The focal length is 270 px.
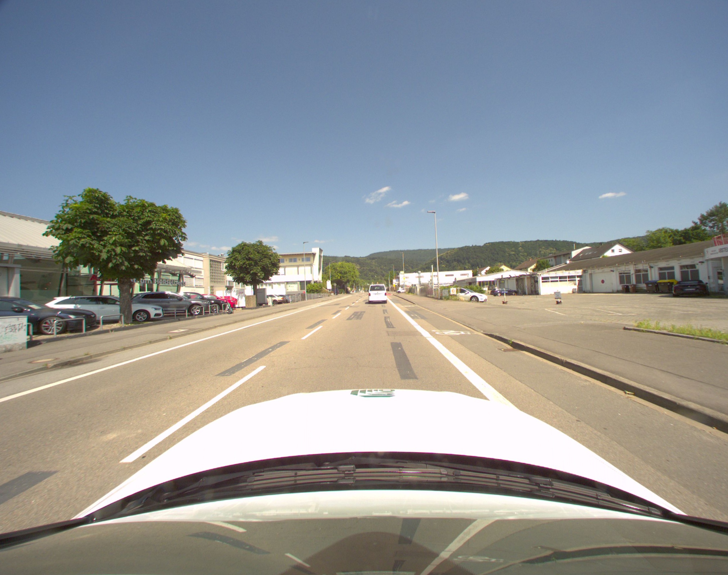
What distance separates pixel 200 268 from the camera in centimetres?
4571

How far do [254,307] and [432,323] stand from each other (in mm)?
19210

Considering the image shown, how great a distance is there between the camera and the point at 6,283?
14.0 m

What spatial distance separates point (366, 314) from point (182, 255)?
35.8 ft

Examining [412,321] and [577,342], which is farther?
[412,321]

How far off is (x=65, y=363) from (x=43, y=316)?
18.9 ft

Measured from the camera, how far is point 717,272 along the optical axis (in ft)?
81.6

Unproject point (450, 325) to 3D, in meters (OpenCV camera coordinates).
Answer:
(3.33, 1.60, 11.19)

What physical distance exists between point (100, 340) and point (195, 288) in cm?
3882

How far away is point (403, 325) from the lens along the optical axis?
1118 cm

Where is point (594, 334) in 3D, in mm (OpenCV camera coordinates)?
(5667, 1212, 6847)

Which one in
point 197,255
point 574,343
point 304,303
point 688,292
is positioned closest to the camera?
point 574,343

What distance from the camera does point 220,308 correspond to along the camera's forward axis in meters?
22.1

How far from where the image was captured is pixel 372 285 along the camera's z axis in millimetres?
27026

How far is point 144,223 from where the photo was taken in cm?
1310

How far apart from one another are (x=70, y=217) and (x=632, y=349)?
728 inches

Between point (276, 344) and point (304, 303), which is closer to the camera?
point (276, 344)

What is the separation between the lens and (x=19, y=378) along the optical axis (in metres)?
6.12

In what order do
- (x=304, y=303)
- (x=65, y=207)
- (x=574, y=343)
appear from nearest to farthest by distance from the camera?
(x=574, y=343), (x=65, y=207), (x=304, y=303)

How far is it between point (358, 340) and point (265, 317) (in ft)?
41.9

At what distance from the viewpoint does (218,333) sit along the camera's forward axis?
11.2m

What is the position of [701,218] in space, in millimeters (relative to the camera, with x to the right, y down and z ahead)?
(95843, -19234, 78533)

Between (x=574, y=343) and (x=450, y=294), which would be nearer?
(x=574, y=343)
